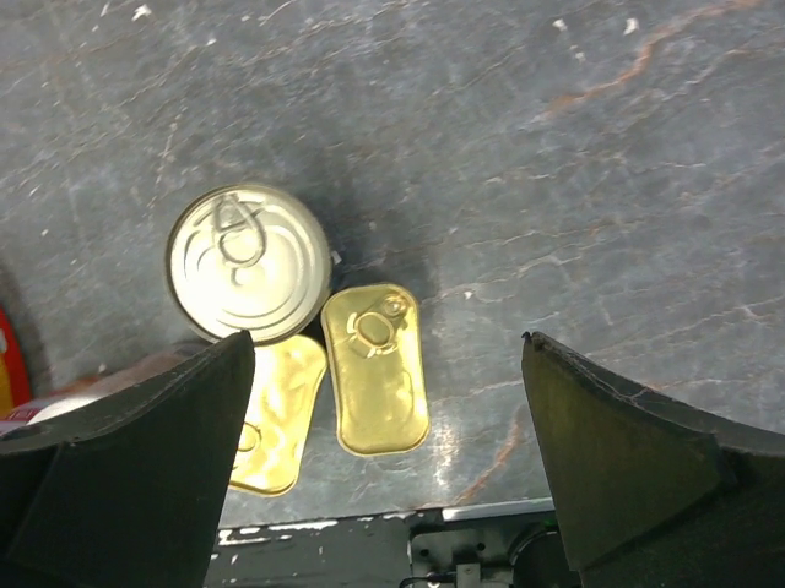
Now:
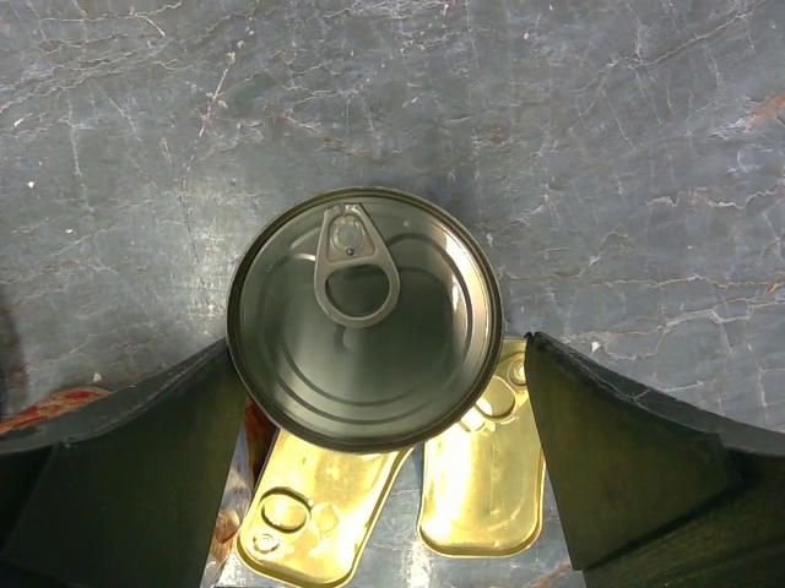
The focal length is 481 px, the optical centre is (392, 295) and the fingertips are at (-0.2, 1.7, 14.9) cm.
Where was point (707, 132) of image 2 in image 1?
[515, 128]
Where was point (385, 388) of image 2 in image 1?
[268, 305]
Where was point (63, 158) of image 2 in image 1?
[65, 211]
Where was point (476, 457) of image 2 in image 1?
[372, 377]
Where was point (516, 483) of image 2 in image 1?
[405, 394]
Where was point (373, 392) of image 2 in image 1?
[261, 308]
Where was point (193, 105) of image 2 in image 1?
[151, 163]
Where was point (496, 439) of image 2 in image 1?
[384, 361]
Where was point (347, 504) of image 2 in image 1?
[285, 425]
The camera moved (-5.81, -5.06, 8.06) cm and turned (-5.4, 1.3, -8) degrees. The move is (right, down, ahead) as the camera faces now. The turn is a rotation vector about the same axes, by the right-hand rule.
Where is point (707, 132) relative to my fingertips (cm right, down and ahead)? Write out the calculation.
In image 1: (515, 128)
Lens distortion: small
With the camera's turn undone = (515, 128) rotated by (5.4, -1.3, 8) degrees = (534, 96)
Shift in x = 534 - 707 = -173 px
Pixels from centre = 534 - 392 = 142 px
Depth = (focal length * move right - pixels from centre * move ahead) / shift = (481 * (-5.81) - 142 * 8.06) / (-173) = (-2794.61 - 1144.52) / (-173) = -3939.13 / (-173) = 22.8 cm
Right of the camera ~ 15.2 cm
Down from the camera ~ -7.8 cm
Offset = (right, down, depth) - fingertips = (15.2, -7.8, 22.8) - (-0.2, 1.7, 14.9) = (15.4, -9.5, 7.9) cm
Between the fingers? no
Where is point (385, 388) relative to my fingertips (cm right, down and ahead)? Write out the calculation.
In image 1: (268, 305)
Lens distortion: small
With the camera's turn undone = (268, 305) rotated by (5.4, -1.3, 8) degrees = (259, 241)
Shift in y = 241 - 388 = -147 px
Pixels from centre = 241 - 295 = -54 px
Depth = (focal length * move down - pixels from centre * move ahead) / shift = (481 * (-5.06) - (-54) * 8.06) / (-147) = (-2433.86 - (-435.24)) / (-147) = -1998.62 / (-147) = 13.6 cm
Right of the camera = (x - centre x) * depth / focal length = (385 - 392) * 13.6 / 481 = -0.2 cm
Down from the camera = (y - centre y) * depth / focal length = (388 - 295) * 13.6 / 481 = 2.6 cm
Offset = (right, down, depth) - fingertips = (-0.2, 2.6, 13.6) - (-0.2, 1.7, 14.9) = (0.0, 0.9, -1.3) cm
Between the fingers? yes
